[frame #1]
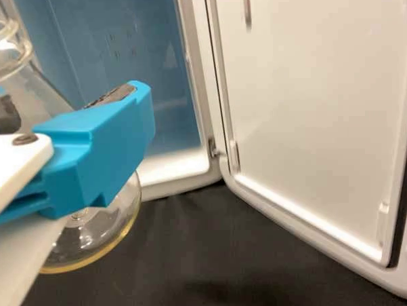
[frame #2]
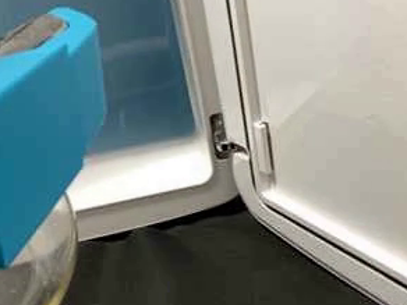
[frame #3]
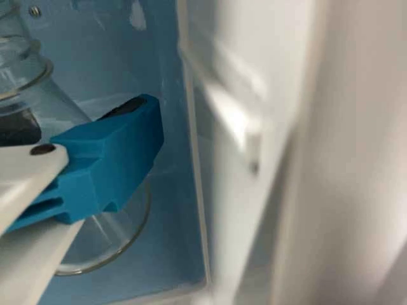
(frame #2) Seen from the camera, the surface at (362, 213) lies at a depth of 32.6 centimetres.
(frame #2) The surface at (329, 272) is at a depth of 37.4 centimetres.
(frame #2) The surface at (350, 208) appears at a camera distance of 33.4 centimetres.
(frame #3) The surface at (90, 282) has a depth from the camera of 19.1 centimetres.
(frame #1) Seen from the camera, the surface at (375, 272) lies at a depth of 25.3 centimetres.
